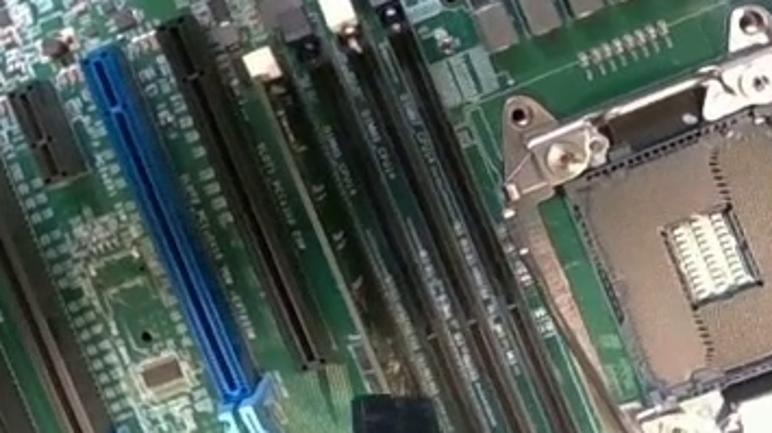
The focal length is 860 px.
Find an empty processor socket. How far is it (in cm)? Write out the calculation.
Location: (710, 253)
Opposite edges: (666, 143), (757, 371)
Span in the image = √((757 - 666)² + (371 - 143)²) = 245 px
Real span ≈ 5.8 cm
Depth = focal length · real span / span in the image = 860 · 5.8 / 245 = 20.4 cm
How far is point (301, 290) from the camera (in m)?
0.204
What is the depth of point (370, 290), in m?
0.208
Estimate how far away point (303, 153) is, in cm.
20.7
